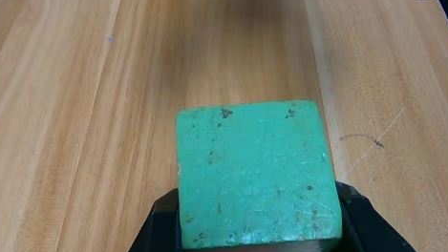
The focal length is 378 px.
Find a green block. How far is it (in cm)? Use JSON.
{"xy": [258, 175], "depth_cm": 9.6}
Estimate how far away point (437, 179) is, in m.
0.19
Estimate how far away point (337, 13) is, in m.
0.26
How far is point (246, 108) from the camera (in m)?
0.10
